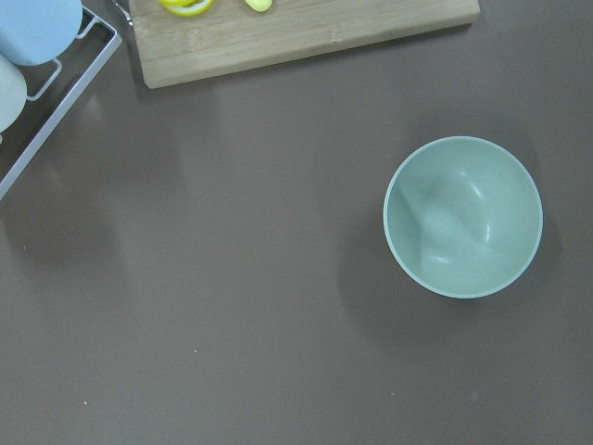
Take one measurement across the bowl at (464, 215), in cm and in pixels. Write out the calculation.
Actual size ≈ 13.5 cm
Opposite edges: (406, 160), (520, 274)
Size in pixels = √((520 − 406)² + (274 − 160)²) = 161 px
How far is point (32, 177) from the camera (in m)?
0.41
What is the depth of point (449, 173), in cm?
40.9
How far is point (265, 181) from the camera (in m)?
0.41
